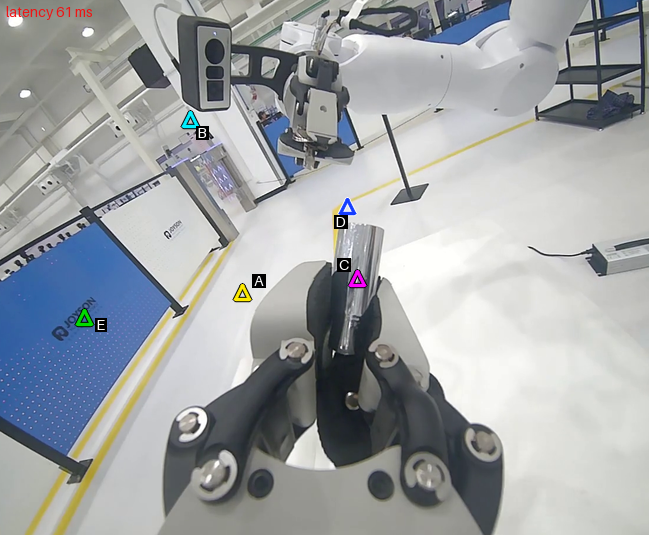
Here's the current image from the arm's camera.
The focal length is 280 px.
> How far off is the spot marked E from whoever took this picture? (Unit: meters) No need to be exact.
About 1.9m from the camera.
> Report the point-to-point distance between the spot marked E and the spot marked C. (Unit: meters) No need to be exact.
roughly 2.5m
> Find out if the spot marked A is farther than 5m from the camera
No
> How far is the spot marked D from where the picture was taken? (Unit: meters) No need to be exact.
3.1m, roughly.
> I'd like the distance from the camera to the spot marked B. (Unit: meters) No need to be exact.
Approximately 5.2m.
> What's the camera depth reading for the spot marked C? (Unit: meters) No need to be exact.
That's 0.1m.
